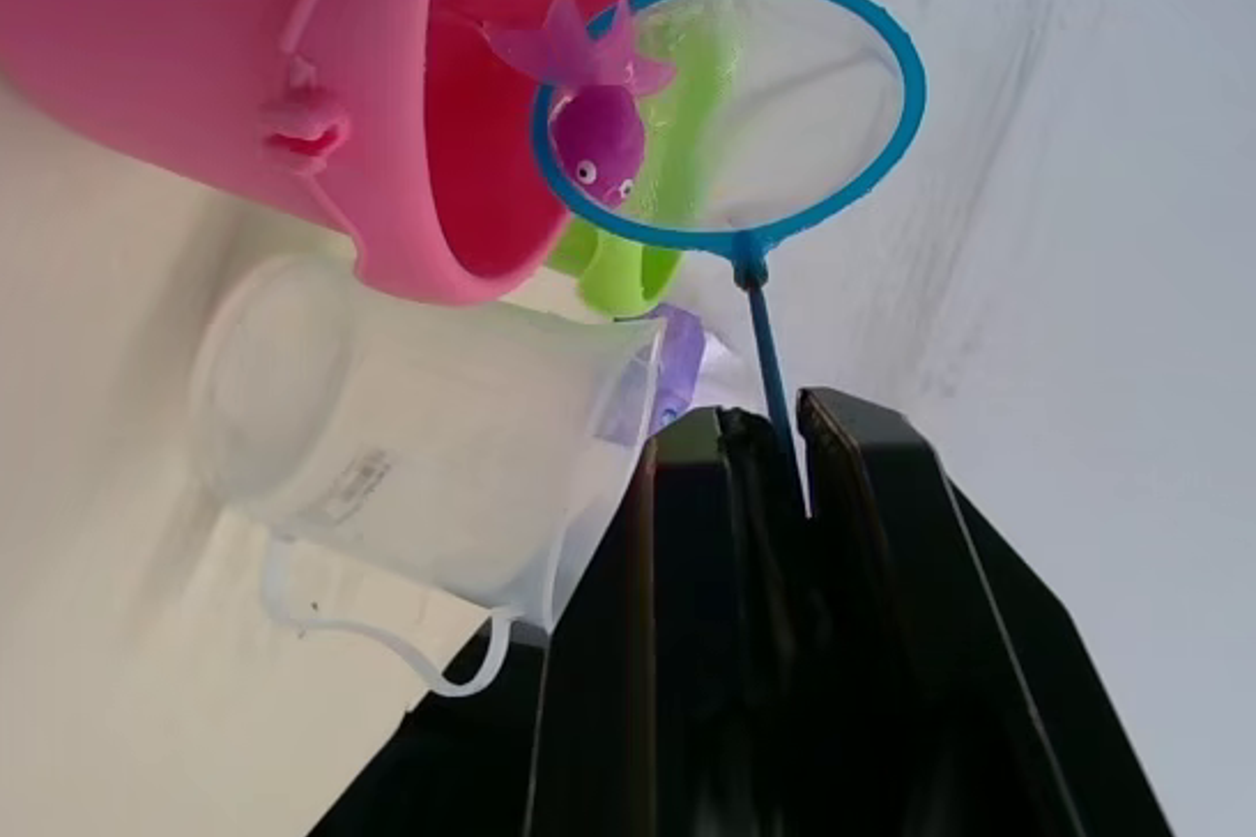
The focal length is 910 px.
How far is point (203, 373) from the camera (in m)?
0.244
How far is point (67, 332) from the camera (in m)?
0.208
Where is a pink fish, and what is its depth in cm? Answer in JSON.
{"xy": [599, 77], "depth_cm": 17.0}
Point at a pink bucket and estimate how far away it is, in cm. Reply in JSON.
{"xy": [272, 42], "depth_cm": 12.7}
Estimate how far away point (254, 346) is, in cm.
24.6
